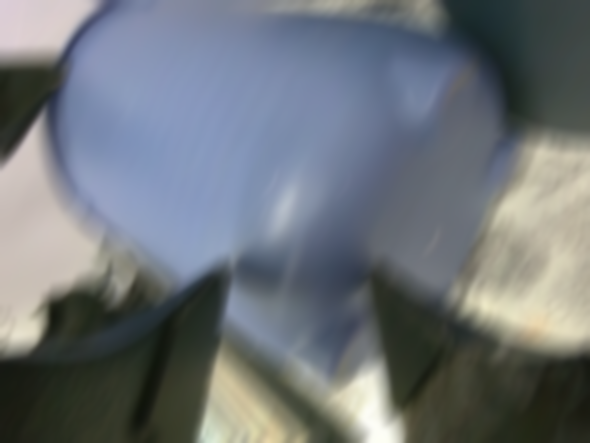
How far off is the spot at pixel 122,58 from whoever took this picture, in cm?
21.7 cm.
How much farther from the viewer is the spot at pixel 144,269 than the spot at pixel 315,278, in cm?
48.2 cm.
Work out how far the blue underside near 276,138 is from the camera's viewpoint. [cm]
13.9 cm.
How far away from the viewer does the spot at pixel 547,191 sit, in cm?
24.9 cm.
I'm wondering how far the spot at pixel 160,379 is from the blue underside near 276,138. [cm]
9.3 cm.
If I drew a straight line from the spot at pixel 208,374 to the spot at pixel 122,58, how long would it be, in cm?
19.5 cm.
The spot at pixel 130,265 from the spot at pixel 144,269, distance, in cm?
5.5 cm.
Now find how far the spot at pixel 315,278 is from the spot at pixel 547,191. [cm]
20.5 cm.
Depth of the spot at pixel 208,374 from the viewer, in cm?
12.1 cm.
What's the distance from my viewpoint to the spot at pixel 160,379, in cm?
8.0 cm.
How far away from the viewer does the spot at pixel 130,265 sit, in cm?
65.6 cm.
